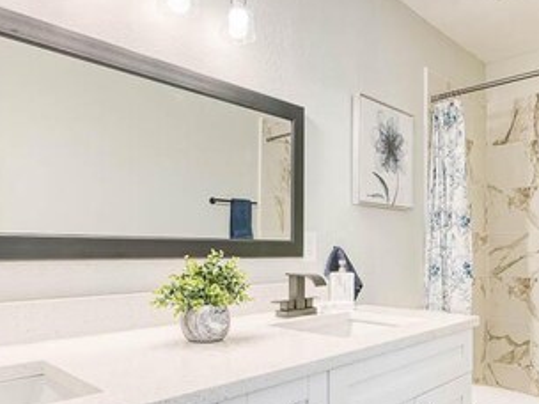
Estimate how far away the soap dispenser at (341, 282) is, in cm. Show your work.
Edges: (341, 254), (343, 311)
Real size ≈ 23.7 cm
Size in the image = √((343 - 341)² + (311 - 254)²) = 57 px
Focal length ≈ 480 px
Depth = focal length × real size / size in the image = 480 × 23.7 / 57 = 199.6 cm
